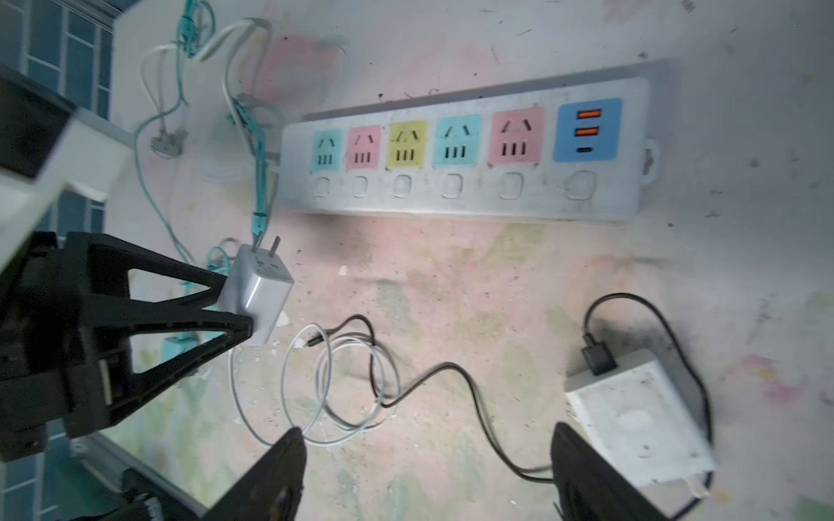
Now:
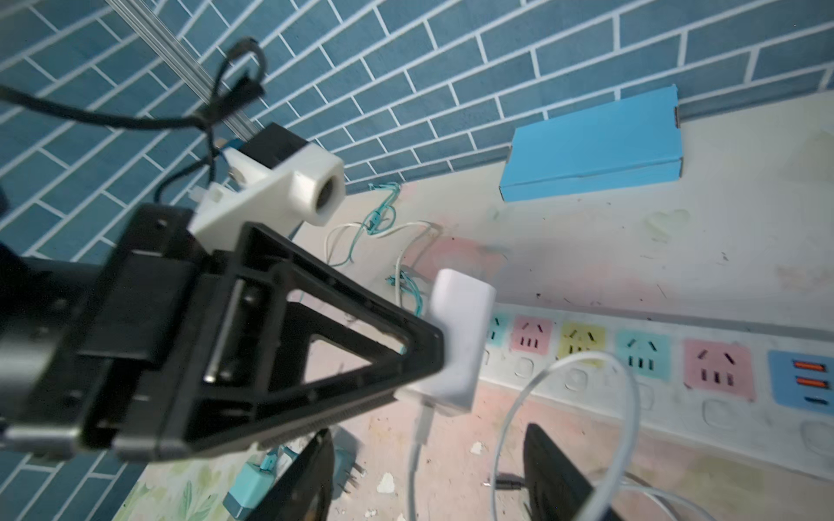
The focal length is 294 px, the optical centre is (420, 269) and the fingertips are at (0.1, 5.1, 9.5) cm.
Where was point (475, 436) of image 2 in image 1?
[341, 261]
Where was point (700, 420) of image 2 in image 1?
[495, 195]
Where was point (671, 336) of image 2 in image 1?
[482, 114]
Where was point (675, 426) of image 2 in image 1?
[476, 207]
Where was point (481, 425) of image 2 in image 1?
[344, 250]
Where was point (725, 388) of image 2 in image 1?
[518, 158]
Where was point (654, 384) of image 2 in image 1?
[464, 171]
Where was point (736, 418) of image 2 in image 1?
[521, 185]
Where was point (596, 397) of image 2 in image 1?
[418, 198]
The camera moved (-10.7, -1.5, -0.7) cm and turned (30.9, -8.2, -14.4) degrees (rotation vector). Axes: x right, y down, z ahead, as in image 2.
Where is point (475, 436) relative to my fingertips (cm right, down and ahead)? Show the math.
Match in image 1: (341, 261)
Lens distortion: small
Corrected for the turn = (341, 261) rotated by (-30.9, 8.2, 14.4) degrees = (362, 413)
Parallax in x = 362 - 475 = -113 px
Pixels from centre = 362 - 420 = -58 px
Depth = (focal length * move right - pixels from centre * move ahead) / parallax = (294 * (-10.7) - (-58) * (-0.7)) / (-113) = (-3145.8 - 40.6) / (-113) = -3186.4 / (-113) = 28.2 cm
Right of the camera: about 5.2 cm
Down from the camera: about 15.0 cm
From the fingertips = (right, down, depth) - fingertips = (5.2, 15.0, 28.2) - (0.1, 5.1, 9.5) = (5.1, 9.9, 18.7) cm
Would the fingertips close on that exact spot? no
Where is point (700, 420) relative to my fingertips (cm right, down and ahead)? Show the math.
Match in image 1: (495, 195)
Lens distortion: small
Corrected for the turn = (495, 195) rotated by (-30.9, 8.2, 14.4) degrees = (542, 386)
Parallax in x = 542 - 700 = -158 px
Pixels from centre = 542 - 420 = 122 px
Depth = (focal length * move right - pixels from centre * move ahead) / parallax = (294 * (-10.7) - 122 * (-0.7)) / (-158) = (-3145.8 - (-85.4)) / (-158) = -3060.4 / (-158) = 19.4 cm
Right of the camera: about 18.6 cm
Down from the camera: about 9.3 cm
From the fingertips = (right, down, depth) - fingertips = (18.6, 9.3, 19.4) - (0.1, 5.1, 9.5) = (18.5, 4.2, 9.9) cm
Would the fingertips close on that exact spot? no
